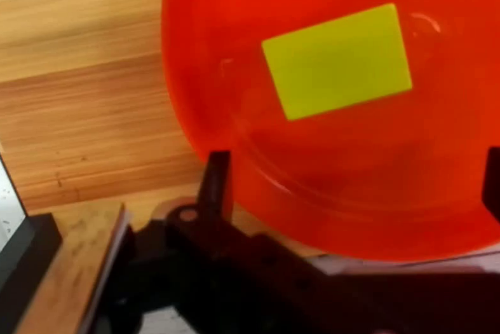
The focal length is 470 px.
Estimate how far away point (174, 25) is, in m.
0.164
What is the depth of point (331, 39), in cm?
14.3
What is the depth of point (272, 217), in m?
0.193
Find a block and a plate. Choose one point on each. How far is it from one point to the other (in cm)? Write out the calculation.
Block: pixel (338, 62), depth: about 14.6 cm
Plate: pixel (497, 44), depth: about 18.3 cm
Gap in the image plane: about 6.8 cm
Depth gap = 18.3 - 14.6 = 3.7 cm
Total distance = sqrt(gap in the image plane^2 + depth gap^2) = sqrt(6.8^2 + 3.7^2) = 7.7 cm
